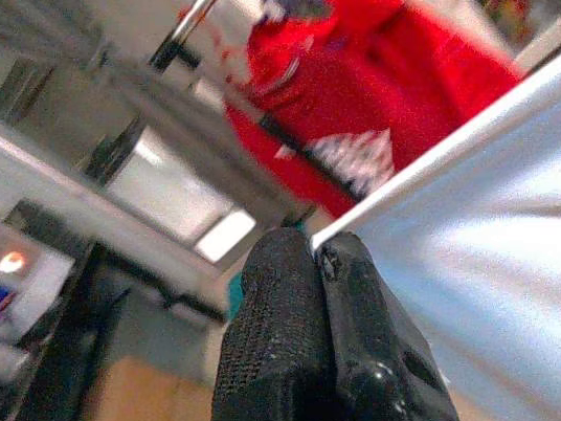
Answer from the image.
[request] distance from camera to pixel (x=488, y=310), in cm? Tell me briefly.
[reply] Maybe 10.3 centimetres.
[request] distance from camera to pixel (x=472, y=224), in cm? Tell me briefly.
[reply] Maybe 9.3 centimetres.
[request] distance from camera to pixel (x=307, y=146), in cm? Tell me briefly.
[reply] Maybe 70.6 centimetres.
